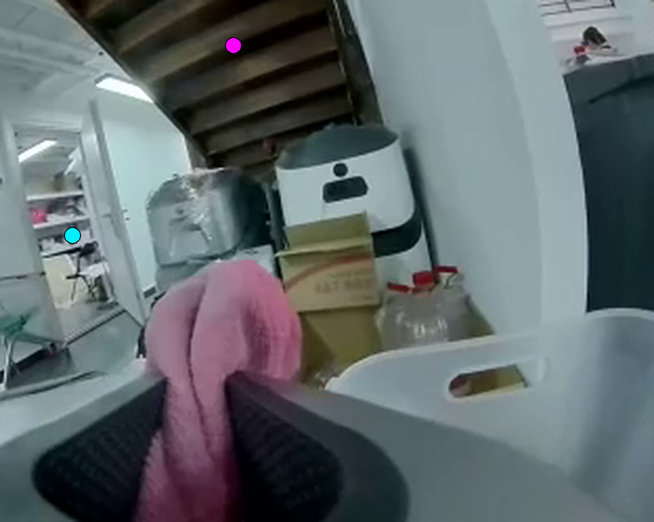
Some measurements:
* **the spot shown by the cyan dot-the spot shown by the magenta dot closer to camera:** The spot shown by the magenta dot.
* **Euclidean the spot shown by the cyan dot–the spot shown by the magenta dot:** 15 feet.
